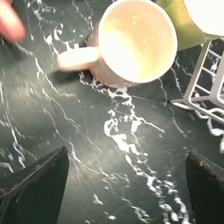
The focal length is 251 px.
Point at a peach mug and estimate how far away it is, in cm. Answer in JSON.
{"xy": [133, 41], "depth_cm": 29.8}
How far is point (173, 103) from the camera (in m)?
0.37
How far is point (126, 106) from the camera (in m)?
0.35
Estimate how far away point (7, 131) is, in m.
0.29
